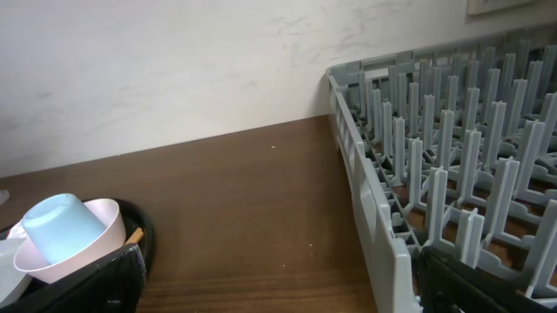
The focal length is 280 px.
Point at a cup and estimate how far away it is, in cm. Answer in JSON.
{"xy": [63, 226], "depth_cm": 32.4}
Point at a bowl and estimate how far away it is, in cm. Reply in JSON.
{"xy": [31, 263], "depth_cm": 32.5}
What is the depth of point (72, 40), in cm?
55.3
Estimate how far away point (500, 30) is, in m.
0.52
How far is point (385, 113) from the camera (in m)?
0.40
